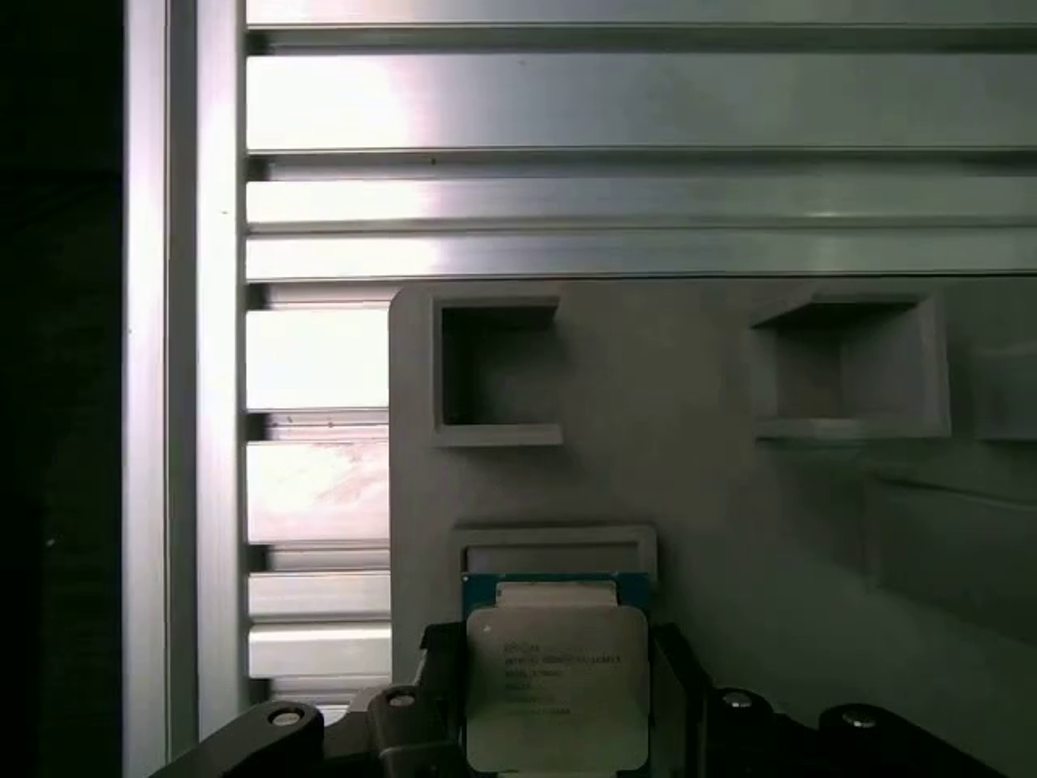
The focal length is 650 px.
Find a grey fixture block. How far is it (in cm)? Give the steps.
Location: (848, 360)
Edge pixels: (752, 366), (945, 357)
Apparent span = √((945 - 752)² + (366 - 357)²) = 193 px
Real span ≈ 5.1 cm
Distance = focal length · real span / apparent span = 650 · 5.1 / 193 = 17.2 cm
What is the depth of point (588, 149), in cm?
20.0
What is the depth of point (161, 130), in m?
0.197
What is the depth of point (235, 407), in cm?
19.5
